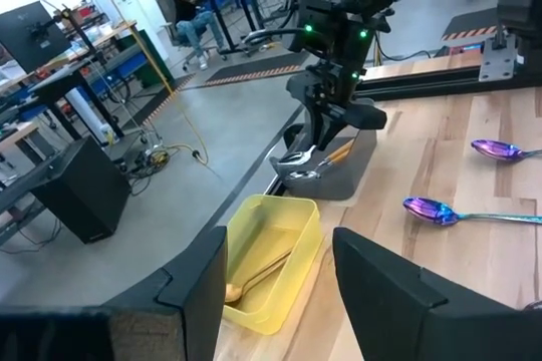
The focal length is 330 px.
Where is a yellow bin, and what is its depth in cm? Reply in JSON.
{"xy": [274, 224], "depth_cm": 53.3}
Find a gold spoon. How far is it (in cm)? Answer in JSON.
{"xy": [236, 291], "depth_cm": 45.1}
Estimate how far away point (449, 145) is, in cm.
52.9
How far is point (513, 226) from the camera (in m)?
0.39
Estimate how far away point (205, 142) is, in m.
2.89
